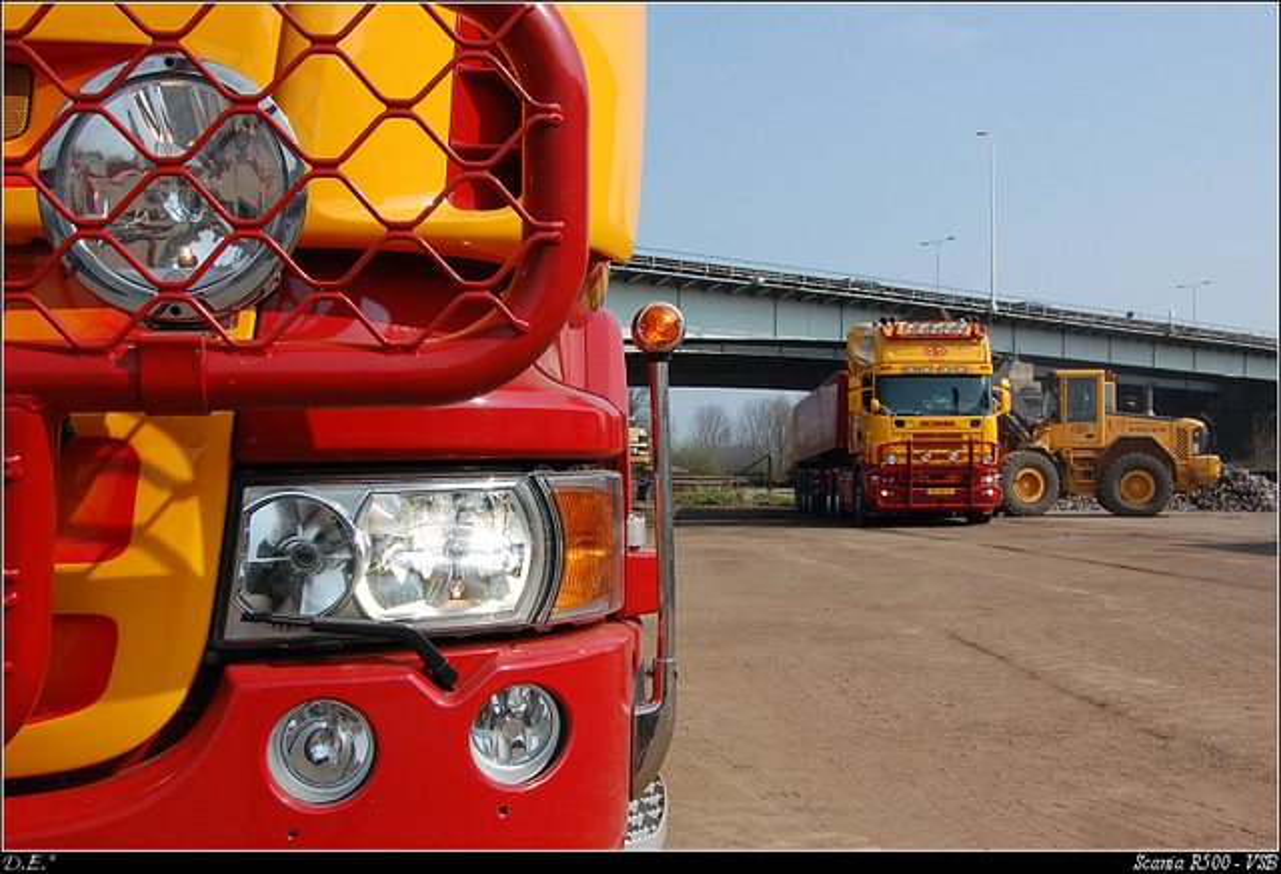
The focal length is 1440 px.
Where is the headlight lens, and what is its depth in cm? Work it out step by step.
Position in the image: (427, 553)
Opposite edges: (235, 565), (619, 541)
Size in the image = sqrt((619 - 235)**2 + (565 - 541)**2) = 385 px
Real size ~ 53.5 cm
Depth = focal length * real size / size in the image = 1440 * 53.5 / 385 = 200.1 cm
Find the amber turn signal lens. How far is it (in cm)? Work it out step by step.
Position in the image: (587, 547)
Opposite edges: (585, 605), (587, 489)
Size in the image = sqrt((587 - 585)**2 + (605 - 489)**2) = 116 px
Real size ~ 16.5 cm
Depth = focal length * real size / size in the image = 1440 * 16.5 / 116 = 204.8 cm
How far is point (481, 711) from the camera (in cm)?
198.1
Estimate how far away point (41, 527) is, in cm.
190.0
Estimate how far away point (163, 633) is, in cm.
196.3
